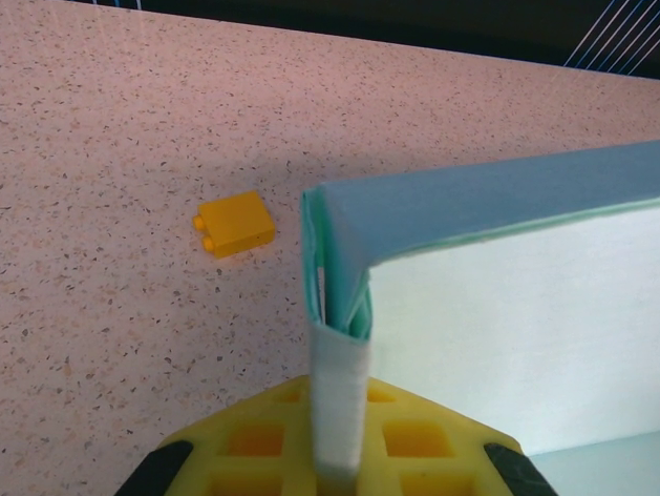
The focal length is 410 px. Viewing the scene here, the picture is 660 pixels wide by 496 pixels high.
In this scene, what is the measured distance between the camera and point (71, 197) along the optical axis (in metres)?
0.247

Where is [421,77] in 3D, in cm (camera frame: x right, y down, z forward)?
(9.2, -17.1, 40.8)

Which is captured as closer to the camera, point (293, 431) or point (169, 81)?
point (293, 431)

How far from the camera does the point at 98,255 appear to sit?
23.1 centimetres

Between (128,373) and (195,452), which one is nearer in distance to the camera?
(195,452)

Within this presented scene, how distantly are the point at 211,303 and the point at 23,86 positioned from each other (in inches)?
8.40

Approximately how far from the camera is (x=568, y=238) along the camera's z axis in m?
0.095

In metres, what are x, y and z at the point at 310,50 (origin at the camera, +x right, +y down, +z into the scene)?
(-0.019, -0.188, 0.388)

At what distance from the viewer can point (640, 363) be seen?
0.121 meters

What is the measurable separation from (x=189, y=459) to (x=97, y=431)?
163mm

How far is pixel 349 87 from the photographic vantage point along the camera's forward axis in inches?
14.61

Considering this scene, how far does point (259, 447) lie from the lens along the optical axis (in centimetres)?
7.2

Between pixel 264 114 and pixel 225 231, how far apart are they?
12.9cm

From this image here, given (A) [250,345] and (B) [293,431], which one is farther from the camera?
(A) [250,345]

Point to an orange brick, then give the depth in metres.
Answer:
[236,225], 0.245 metres

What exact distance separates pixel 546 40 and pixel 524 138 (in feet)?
0.629

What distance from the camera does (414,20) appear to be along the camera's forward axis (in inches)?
17.58

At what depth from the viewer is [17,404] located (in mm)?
185
